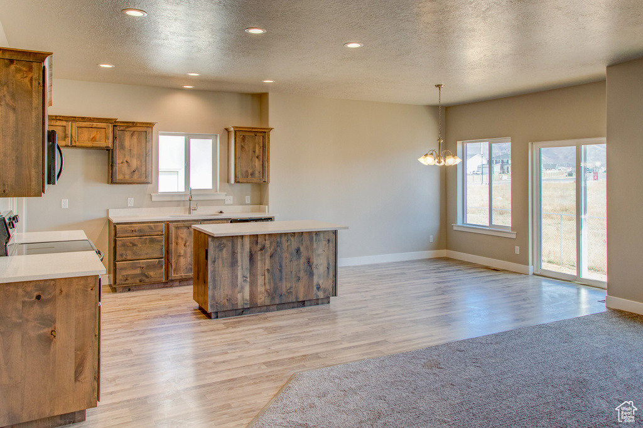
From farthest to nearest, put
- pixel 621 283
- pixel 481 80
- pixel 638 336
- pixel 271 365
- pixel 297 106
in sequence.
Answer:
pixel 297 106 > pixel 481 80 > pixel 621 283 > pixel 638 336 > pixel 271 365

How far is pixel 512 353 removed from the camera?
11.8ft

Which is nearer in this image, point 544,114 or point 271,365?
point 271,365

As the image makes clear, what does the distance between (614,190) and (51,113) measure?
635 centimetres

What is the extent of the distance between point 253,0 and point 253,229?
219cm

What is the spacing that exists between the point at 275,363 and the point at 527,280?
4.15m

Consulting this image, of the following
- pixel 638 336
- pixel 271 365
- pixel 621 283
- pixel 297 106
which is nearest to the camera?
pixel 271 365

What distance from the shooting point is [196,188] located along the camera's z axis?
660cm

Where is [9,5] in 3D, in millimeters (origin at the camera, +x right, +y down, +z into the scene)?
(-2189, -1461, 3324)

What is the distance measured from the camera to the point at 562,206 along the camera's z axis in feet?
20.4

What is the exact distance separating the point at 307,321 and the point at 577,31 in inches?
134

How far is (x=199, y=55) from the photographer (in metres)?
4.63

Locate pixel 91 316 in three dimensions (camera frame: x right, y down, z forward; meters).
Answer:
(-1.25, 0.56, 2.57)

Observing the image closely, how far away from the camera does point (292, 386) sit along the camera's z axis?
3.04 meters

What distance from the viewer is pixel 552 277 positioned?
6410 millimetres

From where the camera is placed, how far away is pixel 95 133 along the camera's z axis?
18.6ft

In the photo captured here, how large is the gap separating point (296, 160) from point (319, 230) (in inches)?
89.6

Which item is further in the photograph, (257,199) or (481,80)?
(257,199)

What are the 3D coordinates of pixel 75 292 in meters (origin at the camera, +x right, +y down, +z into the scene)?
(-1.31, 0.42, 2.53)

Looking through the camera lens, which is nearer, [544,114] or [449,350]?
[449,350]

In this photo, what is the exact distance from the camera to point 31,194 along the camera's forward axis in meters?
2.65

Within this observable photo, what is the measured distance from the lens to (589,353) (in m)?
3.62

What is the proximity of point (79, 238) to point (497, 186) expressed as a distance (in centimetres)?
575
